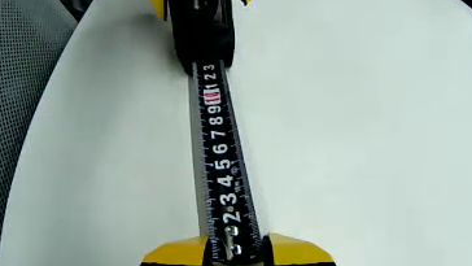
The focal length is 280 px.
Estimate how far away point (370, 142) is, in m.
0.159
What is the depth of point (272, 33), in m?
0.241
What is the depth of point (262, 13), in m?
0.265
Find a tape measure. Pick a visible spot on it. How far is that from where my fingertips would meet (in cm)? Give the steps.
Where the fingertips would meet: pixel (238, 234), depth ≈ 12.5 cm
Tape measure: pixel (235, 236), depth ≈ 11.8 cm
Ahead = object depth − fingertip depth = 11.8 − 12.5 = -0.7 cm
Right of the fingertips ≈ -0.2 cm
Down from the fingertips ≈ -0.3 cm
Straight-line distance = √(ahead² + right² + down²) = √((-0.7)² + (-0.2)² + (-0.3)²) = 0.8 cm
